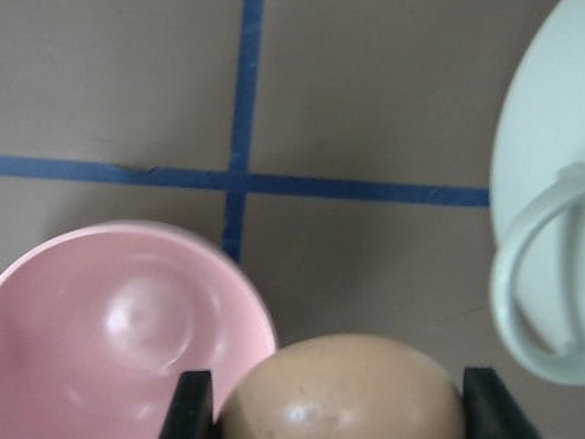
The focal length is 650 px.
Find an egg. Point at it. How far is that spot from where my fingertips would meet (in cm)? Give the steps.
Where the fingertips would meet: at (335, 403), depth ~ 16.0 cm
Egg: at (348, 419), depth ~ 14.5 cm
Ahead = object depth - fingertip depth = 14.5 - 16.0 = -1.5 cm
Right of the fingertips ~ 0.2 cm
Down from the fingertips ~ -0.2 cm
Straight-line distance = sqrt(ahead**2 + right**2 + down**2) = sqrt((-1.5)**2 + 0.2**2 + (-0.2)**2) = 1.5 cm
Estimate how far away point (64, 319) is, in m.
0.304
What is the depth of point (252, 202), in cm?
31.5
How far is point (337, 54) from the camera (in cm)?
30.1
